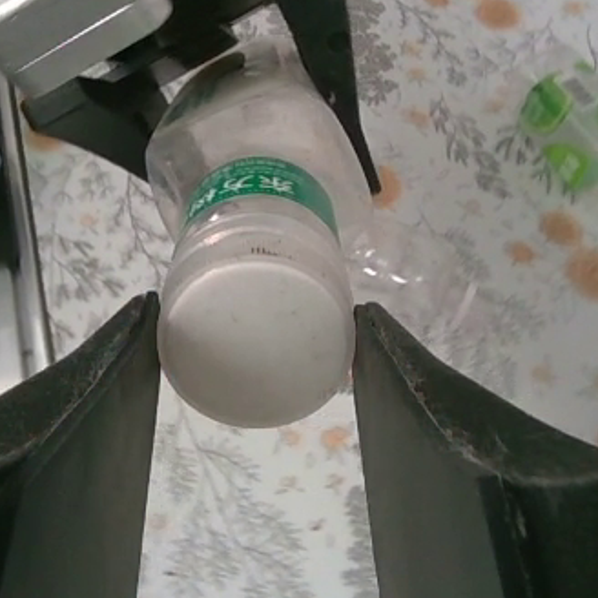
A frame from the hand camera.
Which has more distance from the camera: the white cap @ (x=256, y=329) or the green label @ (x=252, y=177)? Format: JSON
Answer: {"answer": "green label"}
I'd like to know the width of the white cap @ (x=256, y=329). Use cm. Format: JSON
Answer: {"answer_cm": 3.7}
